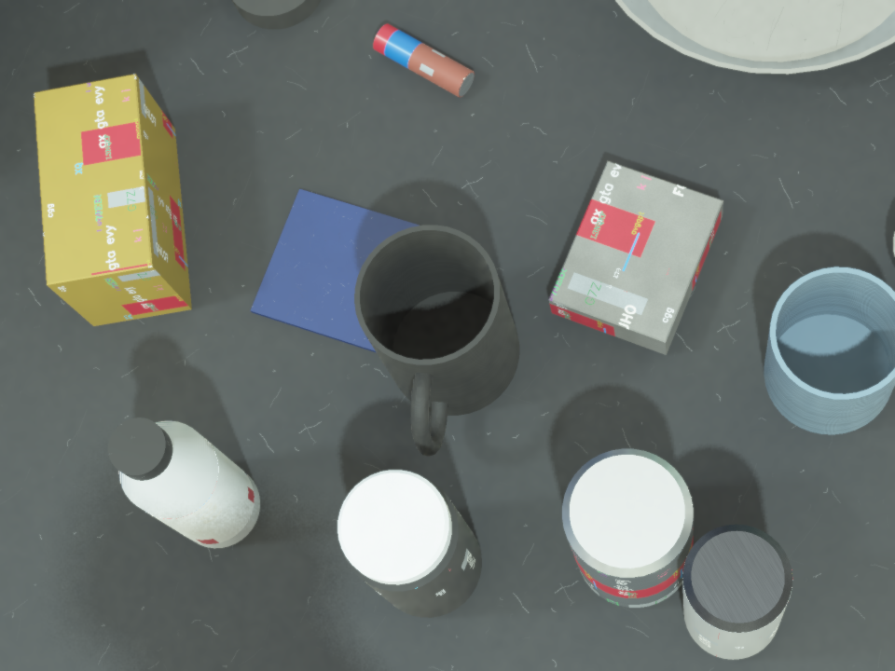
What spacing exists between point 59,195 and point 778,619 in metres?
0.472

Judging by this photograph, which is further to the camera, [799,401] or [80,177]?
[80,177]

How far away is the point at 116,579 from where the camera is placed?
3.366ft

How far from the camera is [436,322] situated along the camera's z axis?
1.040m

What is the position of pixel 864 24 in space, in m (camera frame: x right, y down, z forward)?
(0.254, -0.189, 1.057)

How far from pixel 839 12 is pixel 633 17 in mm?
132

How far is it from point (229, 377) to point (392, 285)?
5.08 inches

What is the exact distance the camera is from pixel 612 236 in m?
1.015

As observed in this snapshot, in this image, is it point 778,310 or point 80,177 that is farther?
point 80,177

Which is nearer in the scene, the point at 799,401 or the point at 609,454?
the point at 609,454

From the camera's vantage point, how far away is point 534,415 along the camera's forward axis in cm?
102.0

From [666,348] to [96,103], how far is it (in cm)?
36.3

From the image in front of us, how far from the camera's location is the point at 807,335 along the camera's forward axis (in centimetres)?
100.7

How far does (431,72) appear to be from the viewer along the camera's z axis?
3.524 ft

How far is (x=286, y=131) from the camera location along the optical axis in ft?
3.587

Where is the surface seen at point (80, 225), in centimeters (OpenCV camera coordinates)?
(-21.1, -6.3, 100.1)

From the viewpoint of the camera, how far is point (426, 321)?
1.041 metres
